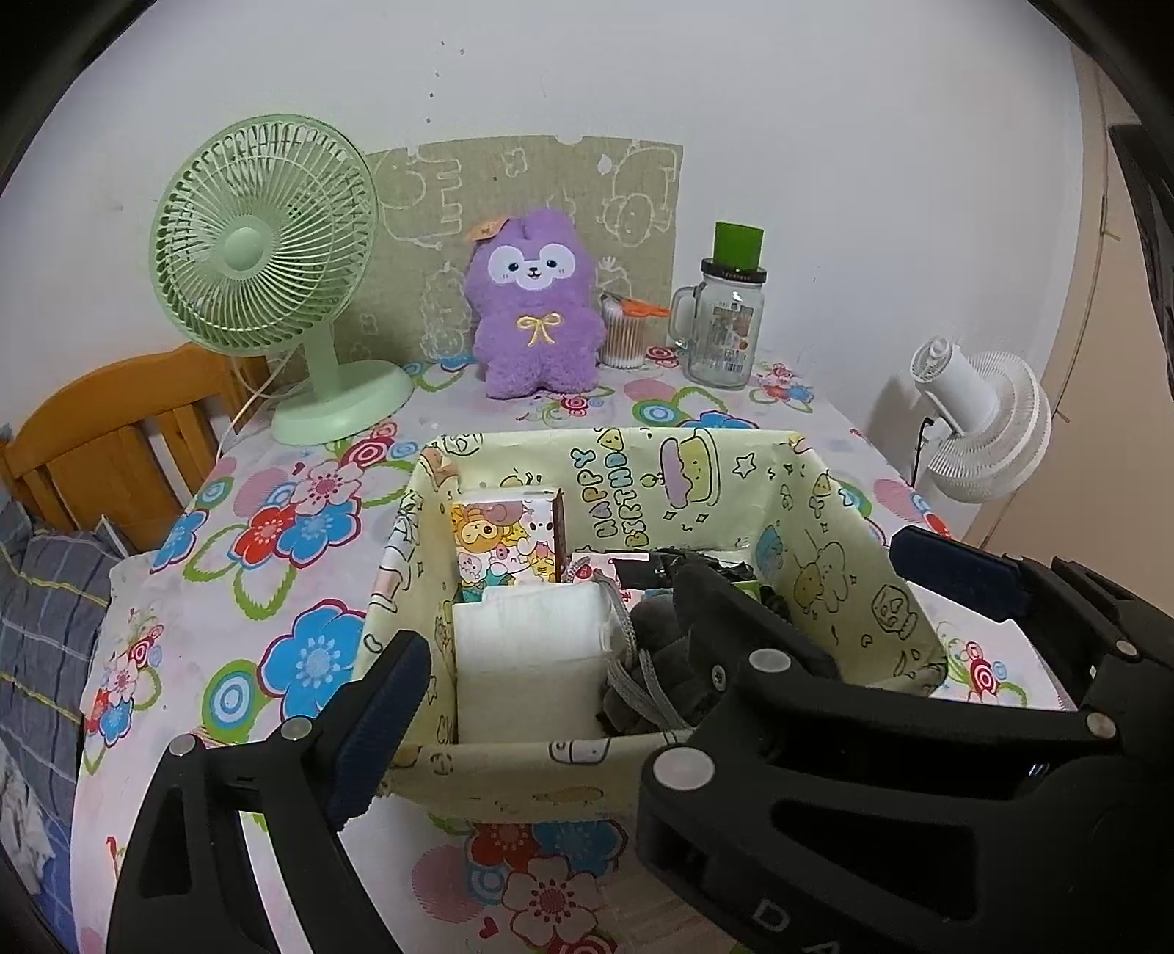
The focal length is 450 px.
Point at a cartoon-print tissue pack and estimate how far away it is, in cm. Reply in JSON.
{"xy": [507, 531], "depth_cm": 20.3}
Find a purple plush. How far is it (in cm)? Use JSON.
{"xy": [527, 279], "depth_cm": 41.0}
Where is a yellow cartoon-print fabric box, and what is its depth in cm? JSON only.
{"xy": [637, 488], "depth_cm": 23.0}
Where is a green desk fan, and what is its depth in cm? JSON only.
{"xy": [263, 236], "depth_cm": 22.0}
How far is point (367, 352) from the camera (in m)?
0.515
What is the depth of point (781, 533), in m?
0.231
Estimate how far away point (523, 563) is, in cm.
20.8
